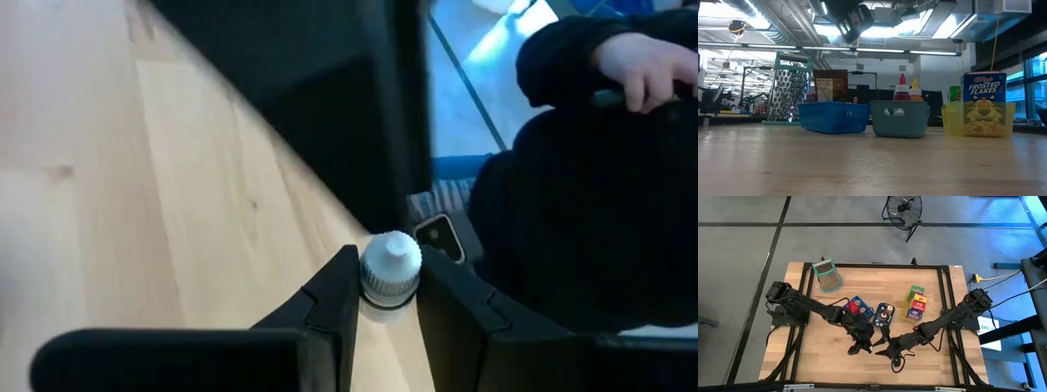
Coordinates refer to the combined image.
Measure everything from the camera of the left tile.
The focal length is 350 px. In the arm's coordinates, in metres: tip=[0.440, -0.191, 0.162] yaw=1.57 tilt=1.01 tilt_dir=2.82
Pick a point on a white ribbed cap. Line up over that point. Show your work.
White ribbed cap: at (389, 265)
Where the gripper would land: (256, 350)
Error right in the picture: about -0.011 m, ignoring height (the point only appears right of the landing spot because of the viewpoint)
Error up in the picture: about -0.010 m, ignoring height (the point only appears above the landing spot because of the viewpoint)
Picture right, in the arm's axes = (cos(yaw), sin(yaw)) = (cos(1.57), sin(1.57)) = (0.001, 1.000)
Picture up, in the arm's axes = (-sin(yaw), cos(yaw)) = (-1.000, 0.001)
Move = error right * picture right + error up * picture up = -0.011 * (0.001, 1.000) + (-0.010) * (-1.000, 0.001) = (0.010, -0.011) m
Target = tip + move = (0.440, -0.191) + (0.010, -0.011) = (0.450, -0.202) m
Length of the move = sqrt(0.010^2 + (-0.011)^2) = 0.015 m
Lined up to begin with (within 0.02 m)? 0.015 < 0.02, so yes
